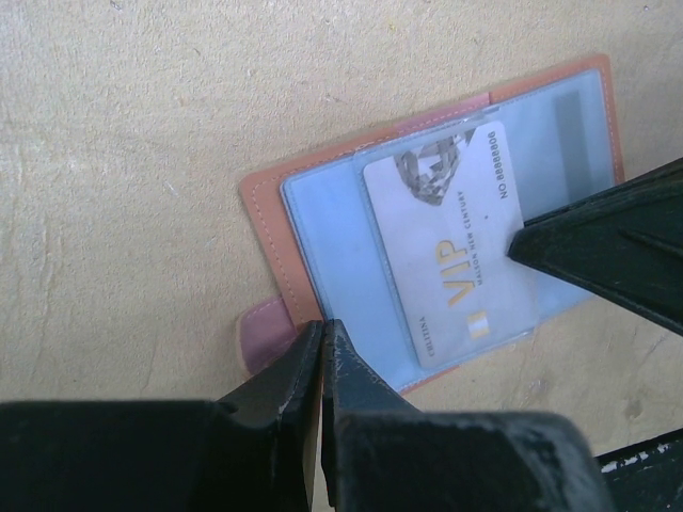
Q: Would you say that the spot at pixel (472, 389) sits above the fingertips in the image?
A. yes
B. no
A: B
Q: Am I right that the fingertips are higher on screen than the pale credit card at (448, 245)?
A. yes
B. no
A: B
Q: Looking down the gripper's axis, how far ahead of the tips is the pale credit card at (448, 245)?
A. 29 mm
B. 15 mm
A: A
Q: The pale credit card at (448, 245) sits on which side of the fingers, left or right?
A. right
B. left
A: A
